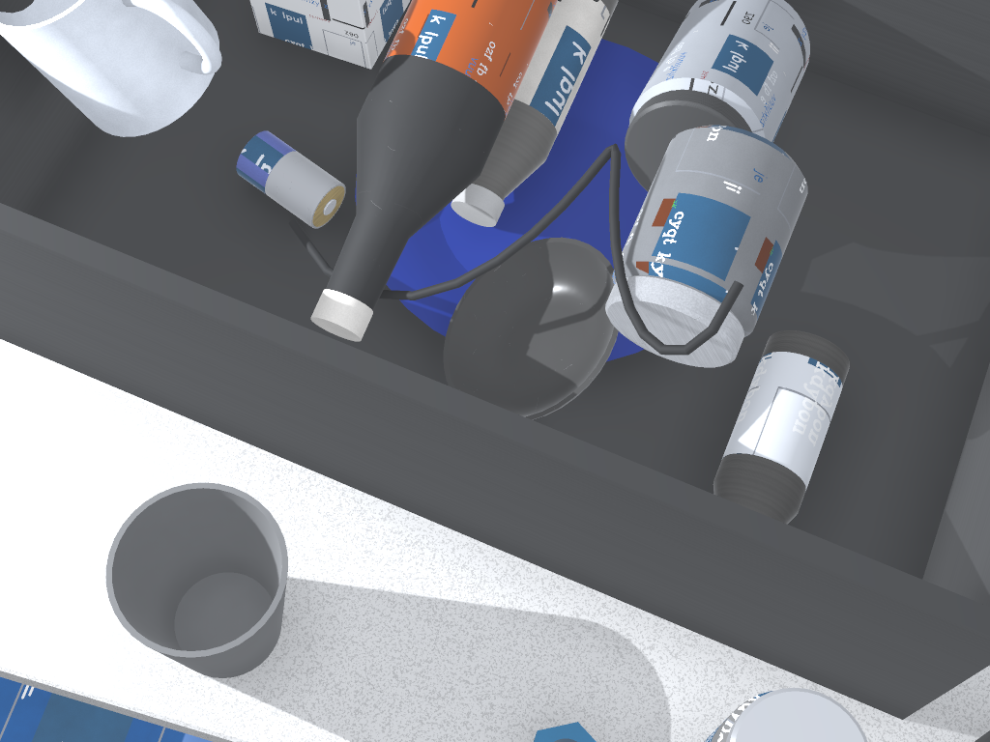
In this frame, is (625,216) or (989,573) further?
(625,216)

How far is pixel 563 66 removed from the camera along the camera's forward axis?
0.875 m

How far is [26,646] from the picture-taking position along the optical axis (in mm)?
785

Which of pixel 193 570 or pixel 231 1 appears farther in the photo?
pixel 231 1

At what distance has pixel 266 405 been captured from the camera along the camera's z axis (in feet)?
2.508

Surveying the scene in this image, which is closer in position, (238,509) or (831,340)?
(238,509)

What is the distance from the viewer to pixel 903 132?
942 millimetres

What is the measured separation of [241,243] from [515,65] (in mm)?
210

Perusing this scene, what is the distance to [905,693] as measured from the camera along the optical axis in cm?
74.7

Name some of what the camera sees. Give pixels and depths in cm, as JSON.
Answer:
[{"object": "jar", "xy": [709, 240], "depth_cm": 71.9}]

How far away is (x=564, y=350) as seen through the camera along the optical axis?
81.1 centimetres

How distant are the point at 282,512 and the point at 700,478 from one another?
24.2cm

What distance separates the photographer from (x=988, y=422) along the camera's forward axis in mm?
812

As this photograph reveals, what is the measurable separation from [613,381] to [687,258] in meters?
0.159

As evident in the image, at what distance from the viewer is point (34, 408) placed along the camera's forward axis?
842mm

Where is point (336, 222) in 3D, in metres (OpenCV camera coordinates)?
(-0.099, -0.093, 0.897)

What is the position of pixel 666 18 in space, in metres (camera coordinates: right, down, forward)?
(0.116, -0.238, 0.972)

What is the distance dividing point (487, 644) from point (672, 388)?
7.48 inches
